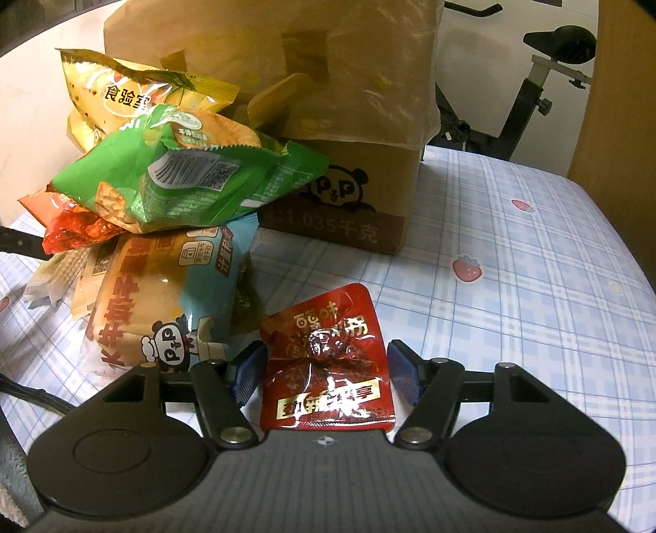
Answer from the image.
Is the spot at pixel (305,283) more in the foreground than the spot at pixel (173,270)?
nope

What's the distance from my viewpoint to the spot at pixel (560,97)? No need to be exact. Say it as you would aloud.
seventy-one centimetres

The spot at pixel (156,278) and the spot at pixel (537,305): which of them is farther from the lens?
the spot at pixel (537,305)

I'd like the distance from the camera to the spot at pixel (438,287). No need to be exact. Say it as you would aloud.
twenty-one centimetres

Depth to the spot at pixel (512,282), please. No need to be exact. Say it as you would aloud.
twenty-one centimetres

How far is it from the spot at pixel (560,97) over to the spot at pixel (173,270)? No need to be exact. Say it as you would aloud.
one hundred twenty-three centimetres

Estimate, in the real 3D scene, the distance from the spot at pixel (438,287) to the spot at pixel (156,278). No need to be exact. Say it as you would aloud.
eighteen centimetres

